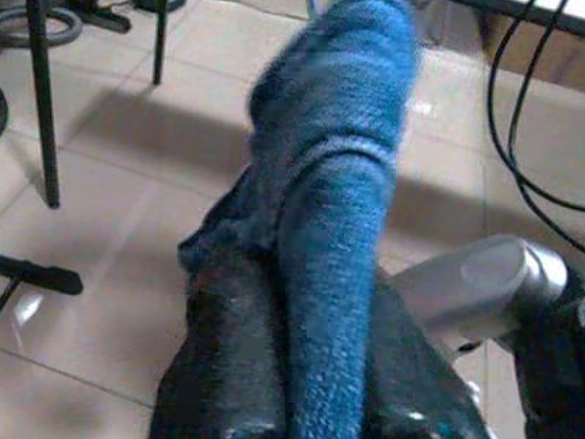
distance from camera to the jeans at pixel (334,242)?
~7 cm.
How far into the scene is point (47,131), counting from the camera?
~101 cm.
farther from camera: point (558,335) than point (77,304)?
Nope.
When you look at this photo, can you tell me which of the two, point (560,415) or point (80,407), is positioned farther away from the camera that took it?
Point (80,407).
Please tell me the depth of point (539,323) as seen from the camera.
~41 cm.
